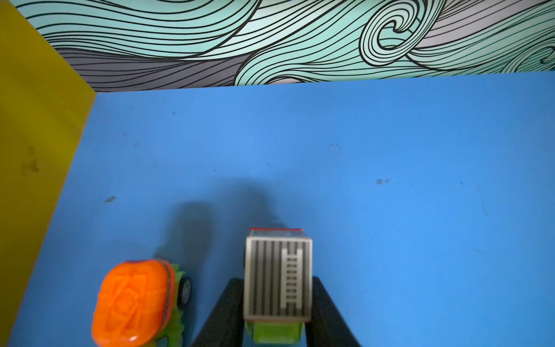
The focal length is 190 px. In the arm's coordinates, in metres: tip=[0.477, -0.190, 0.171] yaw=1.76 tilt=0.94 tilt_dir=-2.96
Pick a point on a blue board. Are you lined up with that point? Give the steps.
Blue board: at (390, 150)
Where the gripper would land if lowered straight down: (274, 287)
Gap right in the image ≈ 0.089 m
Gap up in the image ≈ 0.085 m
Image right, in the arm's axes = (cos(yaw), sin(yaw)) = (cos(1.76), sin(1.76)) = (-0.188, 0.982)
Image up, in the arm's axes = (-sin(yaw), cos(yaw)) = (-0.982, -0.188)
Move = gap right * image right + gap up * image up = 0.089 * (-0.188, 0.982) + 0.085 * (-0.982, -0.188) = (-0.100, 0.071) m
Goal = tip + move = (0.477, -0.190) + (-0.100, 0.071) = (0.377, -0.119) m
Length of the move = sqrt((-0.100)^2 + 0.071^2) = 0.123 m
Lined up (within 0.02 m)? 0.123 >= 0.02, so no
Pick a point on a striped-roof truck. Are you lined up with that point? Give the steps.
Striped-roof truck: at (277, 276)
Where the gripper would land if lowered straight down: (274, 287)
Gap right in the image ≈ 0.001 m
Gap up in the image ≈ 0.004 m
Image right, in the arm's axes = (cos(yaw), sin(yaw)) = (cos(1.76), sin(1.76)) = (-0.188, 0.982)
Image up, in the arm's axes = (-sin(yaw), cos(yaw)) = (-0.982, -0.188)
Move = gap right * image right + gap up * image up = 0.001 * (-0.188, 0.982) + 0.004 * (-0.982, -0.188) = (-0.004, 0.000) m
Goal = tip + move = (0.477, -0.190) + (-0.004, 0.000) = (0.473, -0.190) m
Length of the move = sqrt((-0.004)^2 + 0.000^2) = 0.004 m
Lined up (within 0.02 m)? 0.004 < 0.02, so yes
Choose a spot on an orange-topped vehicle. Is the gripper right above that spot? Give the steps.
Orange-topped vehicle: at (132, 300)
Where the gripper would land if lowered straight down: (274, 287)
Gap right in the image ≈ -0.056 m
Gap up in the image ≈ -0.004 m
Image right, in the arm's axes = (cos(yaw), sin(yaw)) = (cos(1.76), sin(1.76)) = (-0.188, 0.982)
Image up, in the arm's axes = (-sin(yaw), cos(yaw)) = (-0.982, -0.188)
Move = gap right * image right + gap up * image up = -0.056 * (-0.188, 0.982) + (-0.004) * (-0.982, -0.188) = (0.014, -0.054) m
Goal = tip + move = (0.477, -0.190) + (0.014, -0.054) = (0.491, -0.244) m
Length of the move = sqrt(0.014^2 + (-0.054)^2) = 0.056 m
Lined up (within 0.02 m)? 0.056 >= 0.02, so no
